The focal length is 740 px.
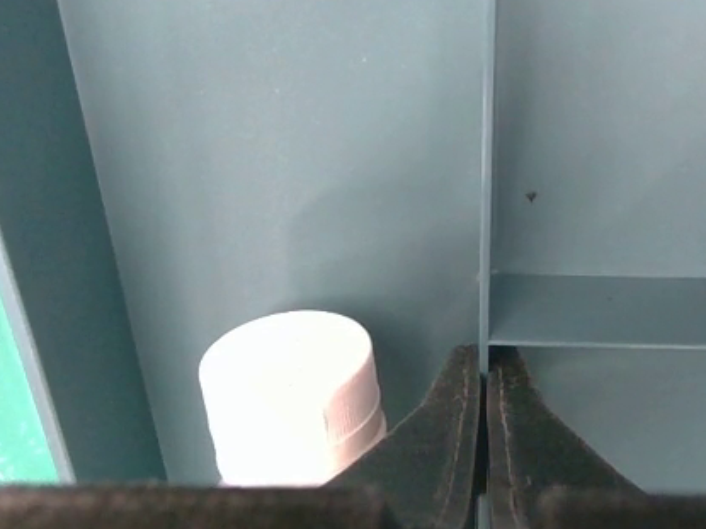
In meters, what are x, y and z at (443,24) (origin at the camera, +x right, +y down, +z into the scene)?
(0.015, -0.039, 0.120)

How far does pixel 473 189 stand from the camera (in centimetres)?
13.0

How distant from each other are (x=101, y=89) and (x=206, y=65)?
19 mm

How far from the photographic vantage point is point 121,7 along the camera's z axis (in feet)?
0.425

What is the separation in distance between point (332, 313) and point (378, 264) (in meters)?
0.013

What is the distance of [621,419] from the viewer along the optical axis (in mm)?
148

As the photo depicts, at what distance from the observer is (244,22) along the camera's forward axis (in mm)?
127

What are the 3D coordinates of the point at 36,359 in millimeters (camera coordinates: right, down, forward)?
(-51, 16, 132)

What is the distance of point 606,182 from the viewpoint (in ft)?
0.416

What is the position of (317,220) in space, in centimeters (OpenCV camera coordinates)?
(-0.6, -0.8, 13.9)

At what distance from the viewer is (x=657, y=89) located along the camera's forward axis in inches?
4.66

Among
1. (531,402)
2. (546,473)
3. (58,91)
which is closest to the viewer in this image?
(546,473)

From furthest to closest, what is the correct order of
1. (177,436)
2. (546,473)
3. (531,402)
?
(177,436), (531,402), (546,473)

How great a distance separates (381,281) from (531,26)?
5.3cm

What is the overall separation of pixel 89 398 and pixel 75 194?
3.7 centimetres

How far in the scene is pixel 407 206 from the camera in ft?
0.439

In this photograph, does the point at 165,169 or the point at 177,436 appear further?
the point at 177,436

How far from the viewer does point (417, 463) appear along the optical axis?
0.284 ft

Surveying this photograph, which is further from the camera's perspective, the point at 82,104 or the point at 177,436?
the point at 177,436

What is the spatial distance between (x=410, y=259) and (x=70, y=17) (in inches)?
2.72

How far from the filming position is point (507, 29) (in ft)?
0.395
